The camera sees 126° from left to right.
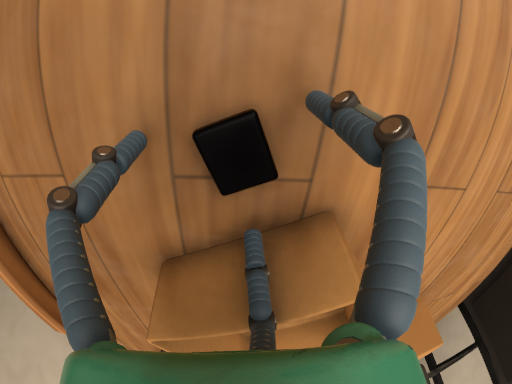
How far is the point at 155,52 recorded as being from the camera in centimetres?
12.8

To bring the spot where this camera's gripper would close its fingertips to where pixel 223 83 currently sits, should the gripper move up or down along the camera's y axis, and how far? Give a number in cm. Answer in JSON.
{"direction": "up", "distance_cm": 5.5}

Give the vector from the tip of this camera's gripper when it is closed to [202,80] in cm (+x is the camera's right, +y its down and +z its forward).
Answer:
(-2.1, -5.7, -2.1)

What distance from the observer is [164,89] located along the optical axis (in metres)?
0.145

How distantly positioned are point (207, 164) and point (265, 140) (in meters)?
0.046

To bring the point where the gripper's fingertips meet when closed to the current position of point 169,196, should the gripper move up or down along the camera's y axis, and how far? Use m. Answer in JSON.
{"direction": "down", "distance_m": 0.024}

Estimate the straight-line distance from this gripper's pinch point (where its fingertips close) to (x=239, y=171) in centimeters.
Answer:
1.1

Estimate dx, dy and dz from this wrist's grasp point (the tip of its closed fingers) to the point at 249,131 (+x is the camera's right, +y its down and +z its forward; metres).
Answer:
(0.011, -0.022, -0.008)

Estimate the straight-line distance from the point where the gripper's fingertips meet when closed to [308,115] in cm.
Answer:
6.7

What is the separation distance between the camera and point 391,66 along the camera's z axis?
143 mm

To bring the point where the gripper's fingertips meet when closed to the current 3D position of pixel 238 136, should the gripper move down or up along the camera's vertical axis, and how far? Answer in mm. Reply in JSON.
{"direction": "up", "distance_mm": 19}

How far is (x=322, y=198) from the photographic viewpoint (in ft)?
0.697

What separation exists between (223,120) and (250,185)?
0.056 m

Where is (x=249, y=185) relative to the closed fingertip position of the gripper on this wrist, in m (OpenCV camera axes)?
(0.011, 0.015, 0.018)

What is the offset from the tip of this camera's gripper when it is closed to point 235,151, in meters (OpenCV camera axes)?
(0.001, -0.009, 0.000)

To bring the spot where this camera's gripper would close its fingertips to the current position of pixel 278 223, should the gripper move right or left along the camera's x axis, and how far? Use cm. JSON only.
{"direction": "right", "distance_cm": 3.8}

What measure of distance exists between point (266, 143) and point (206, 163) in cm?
4.7

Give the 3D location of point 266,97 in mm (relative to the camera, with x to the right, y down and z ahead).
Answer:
(7, -67, 155)

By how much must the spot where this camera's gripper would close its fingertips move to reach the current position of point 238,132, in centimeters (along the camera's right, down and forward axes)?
(0.4, -2.1, -0.8)

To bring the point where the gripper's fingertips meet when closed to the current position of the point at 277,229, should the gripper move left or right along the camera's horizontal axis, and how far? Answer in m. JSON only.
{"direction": "right", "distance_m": 0.036}
